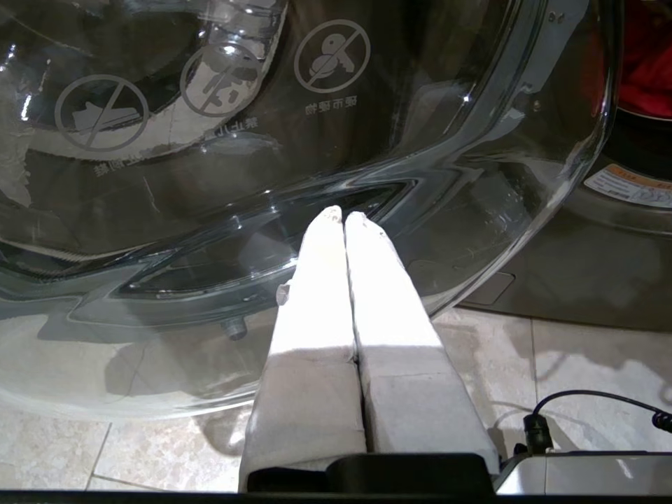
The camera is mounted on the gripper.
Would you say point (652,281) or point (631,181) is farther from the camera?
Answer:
Point (652,281).
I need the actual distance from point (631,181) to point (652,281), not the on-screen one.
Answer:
0.193 metres.
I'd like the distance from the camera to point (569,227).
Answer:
0.602 metres.
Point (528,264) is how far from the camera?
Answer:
0.678 metres.
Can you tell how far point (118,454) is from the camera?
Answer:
0.694 metres.
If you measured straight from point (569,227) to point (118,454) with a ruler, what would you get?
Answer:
0.740 metres.
